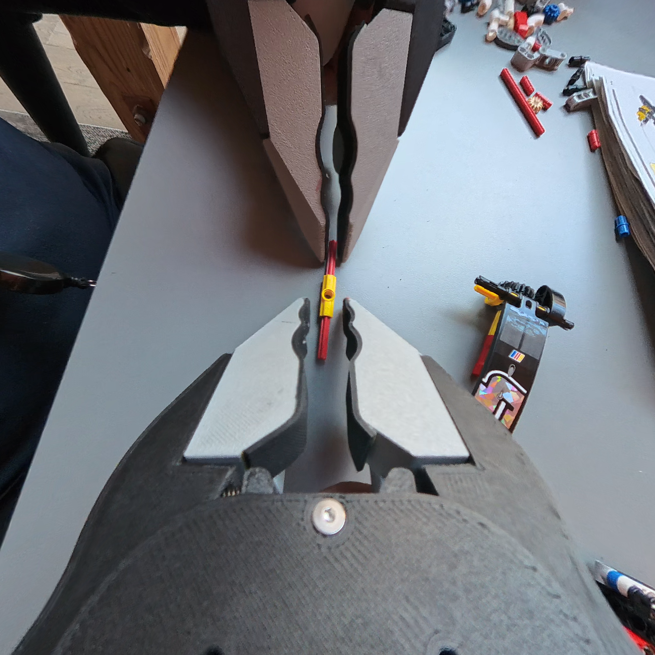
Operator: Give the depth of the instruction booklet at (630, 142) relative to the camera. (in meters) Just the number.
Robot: 0.194
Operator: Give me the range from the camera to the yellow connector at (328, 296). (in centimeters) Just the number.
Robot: 15.5
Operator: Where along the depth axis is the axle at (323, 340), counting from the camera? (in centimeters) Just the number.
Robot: 14.7
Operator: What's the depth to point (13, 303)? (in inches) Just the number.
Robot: 6.2
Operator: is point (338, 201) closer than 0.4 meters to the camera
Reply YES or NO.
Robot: YES.
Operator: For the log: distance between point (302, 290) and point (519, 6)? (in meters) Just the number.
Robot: 0.333
